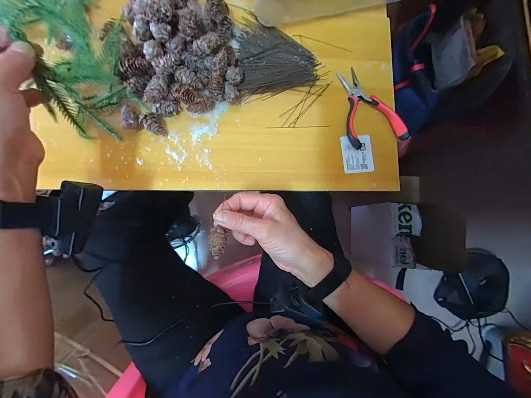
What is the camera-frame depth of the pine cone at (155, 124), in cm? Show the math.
Edge pixels: (139, 119), (167, 132)
True size across the view ≈ 4.3 cm
Size in pixels = √((167 − 139)² + (132 − 119)²) = 31 px
Focal length ≈ 230 px
Distance from the camera = focal length × true size ÷ size in pixels = 230 × 4.3 ÷ 31 = 31.9 cm
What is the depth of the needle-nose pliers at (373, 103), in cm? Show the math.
Edge pixels: (337, 75), (407, 147)
True size across the view ≈ 16.0 cm
Size in pixels = √((407 − 337)² + (147 − 75)²) = 100 px
Distance from the camera = focal length × true size ÷ size in pixels = 230 × 16.0 ÷ 100 = 36.8 cm
